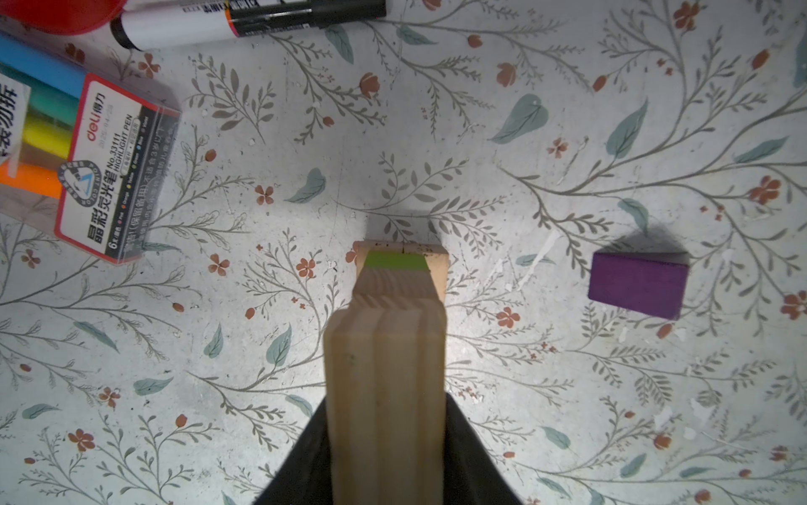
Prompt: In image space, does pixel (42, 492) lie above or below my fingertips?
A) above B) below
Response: B

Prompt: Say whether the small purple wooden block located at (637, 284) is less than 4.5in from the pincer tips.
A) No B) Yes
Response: A

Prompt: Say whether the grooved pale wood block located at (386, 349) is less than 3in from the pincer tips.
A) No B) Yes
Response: B

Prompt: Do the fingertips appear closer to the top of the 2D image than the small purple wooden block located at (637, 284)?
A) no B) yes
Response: A

